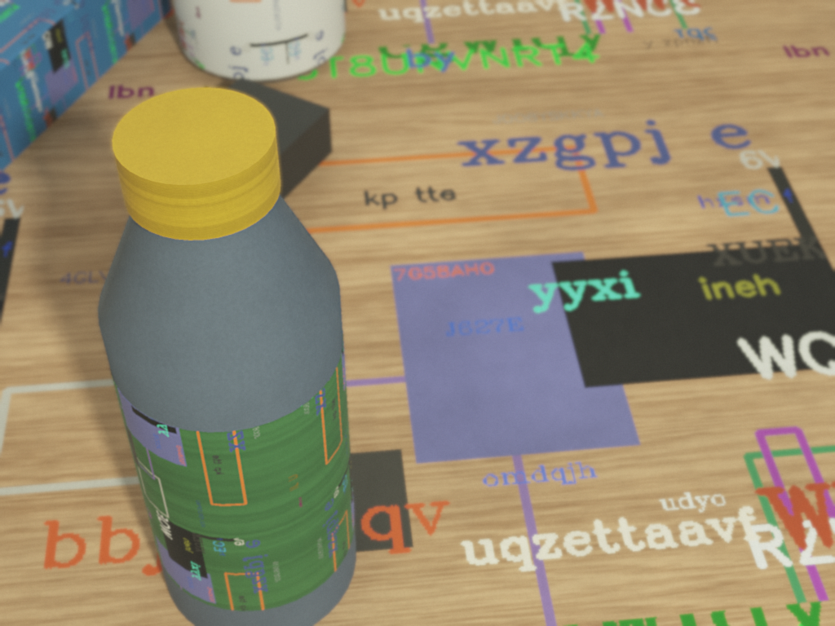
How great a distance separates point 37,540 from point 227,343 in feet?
0.41

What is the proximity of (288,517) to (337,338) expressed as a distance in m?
0.04

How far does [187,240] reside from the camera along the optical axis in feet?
0.75

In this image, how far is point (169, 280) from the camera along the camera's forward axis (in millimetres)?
232

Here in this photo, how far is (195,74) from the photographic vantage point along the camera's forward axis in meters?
0.48

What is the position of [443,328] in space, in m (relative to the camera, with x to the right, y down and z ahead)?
(0.008, 0.005, 0.385)

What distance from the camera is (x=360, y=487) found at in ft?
1.12

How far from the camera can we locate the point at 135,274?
0.776 feet

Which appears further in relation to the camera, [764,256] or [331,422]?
[764,256]

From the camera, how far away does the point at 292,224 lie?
0.24 meters

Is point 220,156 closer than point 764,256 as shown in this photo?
Yes

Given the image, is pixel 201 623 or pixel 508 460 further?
pixel 508 460

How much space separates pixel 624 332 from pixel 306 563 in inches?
5.53

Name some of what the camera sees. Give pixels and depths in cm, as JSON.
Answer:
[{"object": "bottle", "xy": [229, 366], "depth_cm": 23.8}]

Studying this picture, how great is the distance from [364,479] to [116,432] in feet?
0.24

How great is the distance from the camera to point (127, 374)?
0.25 meters

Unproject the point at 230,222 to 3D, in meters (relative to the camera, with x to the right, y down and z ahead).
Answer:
(-0.034, -0.016, 0.225)

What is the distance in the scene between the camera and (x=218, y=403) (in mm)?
243
